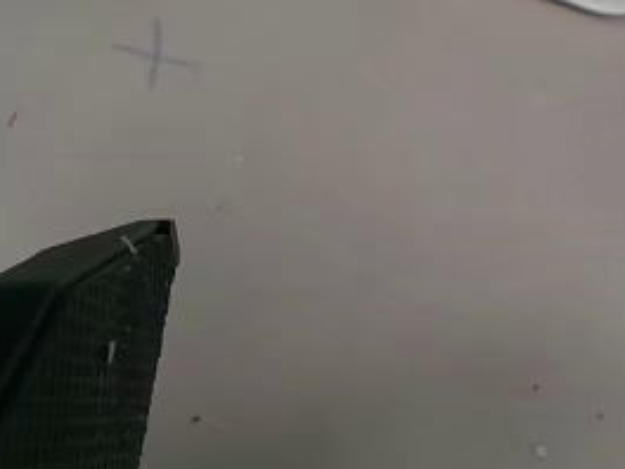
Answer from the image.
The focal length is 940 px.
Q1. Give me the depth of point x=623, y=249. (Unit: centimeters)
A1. 25 centimeters

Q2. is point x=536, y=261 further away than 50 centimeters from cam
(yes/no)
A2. No

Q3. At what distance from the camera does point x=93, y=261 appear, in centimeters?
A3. 8 centimeters

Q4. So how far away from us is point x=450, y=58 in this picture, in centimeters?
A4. 30 centimeters

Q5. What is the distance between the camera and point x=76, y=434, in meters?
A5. 0.08 meters

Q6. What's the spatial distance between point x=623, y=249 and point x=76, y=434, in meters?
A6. 0.20 meters

